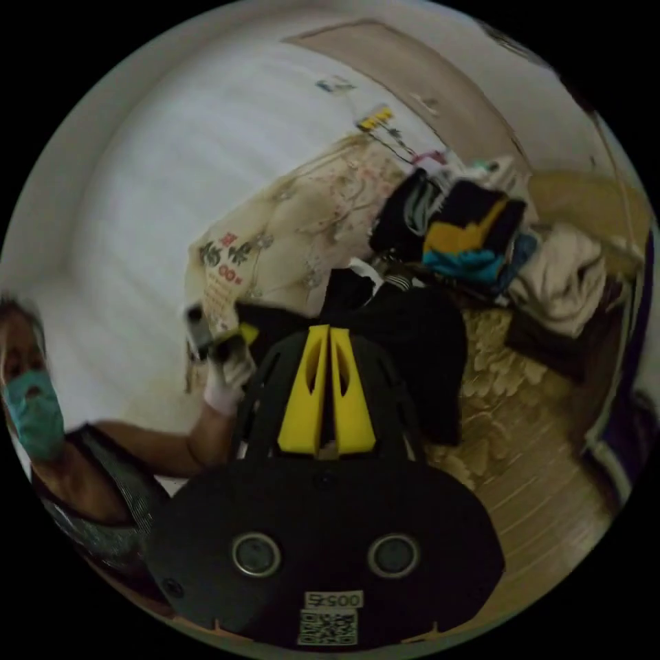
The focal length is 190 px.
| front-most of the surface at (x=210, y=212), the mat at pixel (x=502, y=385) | The mat at pixel (x=502, y=385) |
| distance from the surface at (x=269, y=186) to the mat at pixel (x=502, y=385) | 1192 millimetres |
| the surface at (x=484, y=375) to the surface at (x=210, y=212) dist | 1357 millimetres |
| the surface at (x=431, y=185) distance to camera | 419 millimetres |
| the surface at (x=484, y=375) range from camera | 318 millimetres |
